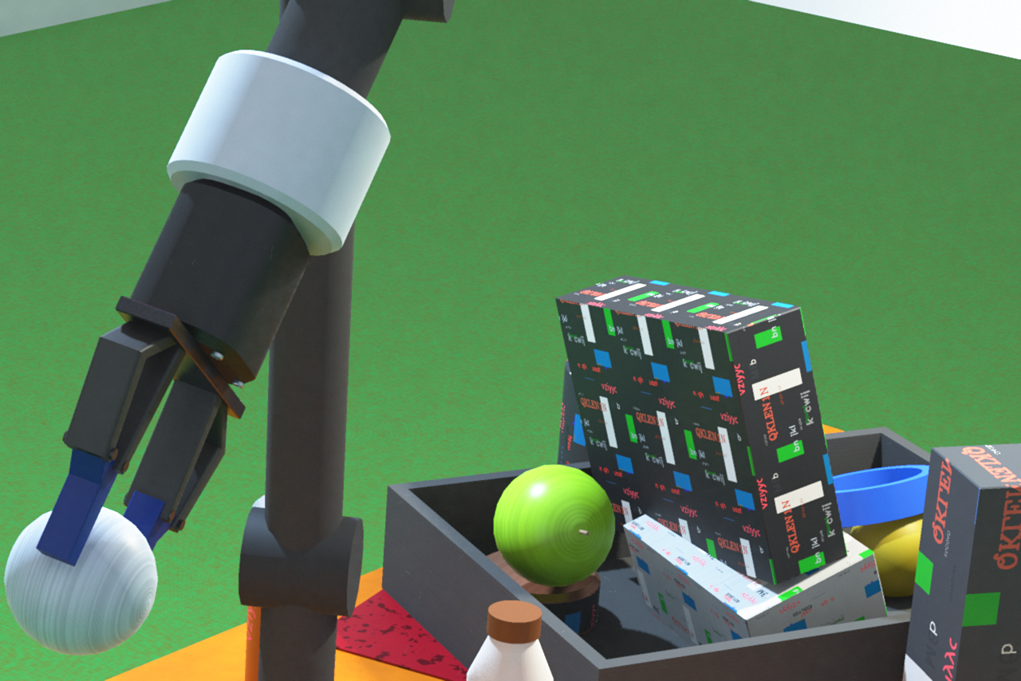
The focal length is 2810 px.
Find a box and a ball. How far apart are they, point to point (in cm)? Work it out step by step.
Box: at (705, 421), depth ≈ 176.2 cm
Ball: at (83, 591), depth ≈ 103.2 cm
Gap across the image ≈ 28.2 cm
Depth gap = 176.2 - 103.2 = 73.0 cm
Distance = sqrt(gap across the image^2 + depth gap^2) = sqrt(28.2^2 + 73.0^2) = 78.3 cm
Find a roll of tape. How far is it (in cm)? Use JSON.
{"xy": [881, 494], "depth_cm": 190.5}
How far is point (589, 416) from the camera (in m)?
1.902
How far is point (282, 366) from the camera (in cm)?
154.9
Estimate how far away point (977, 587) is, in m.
1.641
